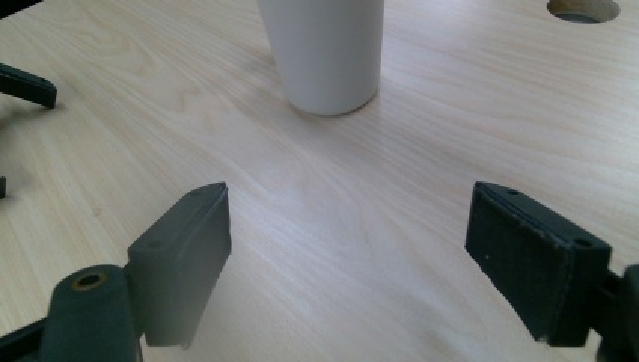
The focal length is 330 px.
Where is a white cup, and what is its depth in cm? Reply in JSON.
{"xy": [324, 32], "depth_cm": 17.5}
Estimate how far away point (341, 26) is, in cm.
17.3
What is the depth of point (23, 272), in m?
0.19
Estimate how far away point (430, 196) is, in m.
0.18
